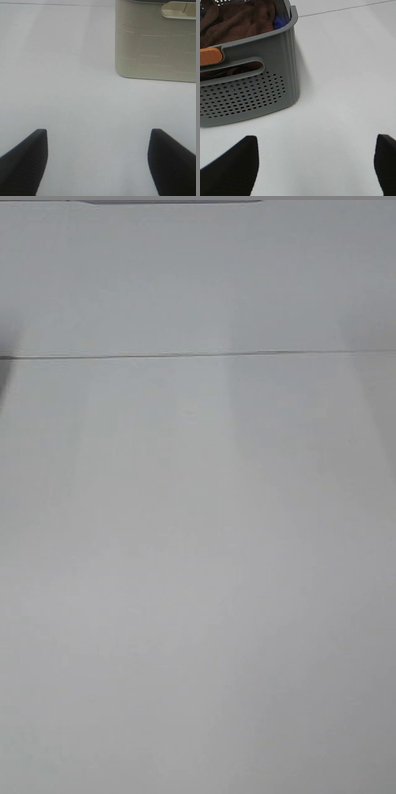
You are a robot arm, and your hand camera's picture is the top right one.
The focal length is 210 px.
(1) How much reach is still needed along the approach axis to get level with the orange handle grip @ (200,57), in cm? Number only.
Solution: 19.3
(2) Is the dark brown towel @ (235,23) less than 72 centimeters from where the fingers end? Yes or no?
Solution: yes
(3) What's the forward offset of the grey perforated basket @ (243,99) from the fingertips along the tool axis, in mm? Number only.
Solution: 259
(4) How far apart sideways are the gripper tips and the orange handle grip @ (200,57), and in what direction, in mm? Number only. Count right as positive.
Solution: -155
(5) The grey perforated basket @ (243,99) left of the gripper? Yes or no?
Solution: yes
